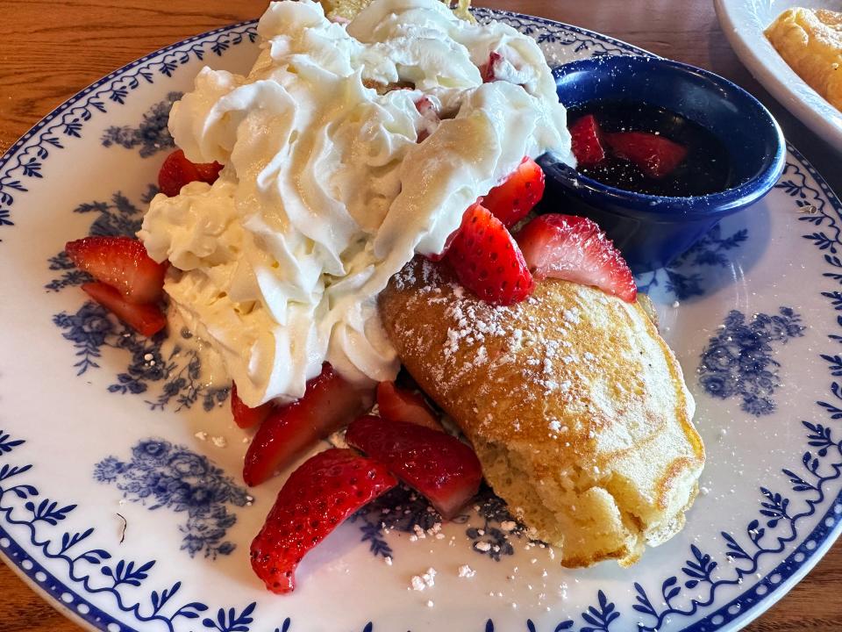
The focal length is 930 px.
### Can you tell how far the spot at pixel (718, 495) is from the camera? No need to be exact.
24 centimeters, roughly.

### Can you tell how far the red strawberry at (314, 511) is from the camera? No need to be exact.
23 centimeters, roughly.

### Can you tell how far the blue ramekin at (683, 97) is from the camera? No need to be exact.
31 centimeters, roughly.

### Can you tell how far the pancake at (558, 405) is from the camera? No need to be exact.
24 centimeters, roughly.

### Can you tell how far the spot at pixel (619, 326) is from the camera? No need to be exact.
26 centimeters, roughly.

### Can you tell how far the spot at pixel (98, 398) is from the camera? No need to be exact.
26 centimeters, roughly.

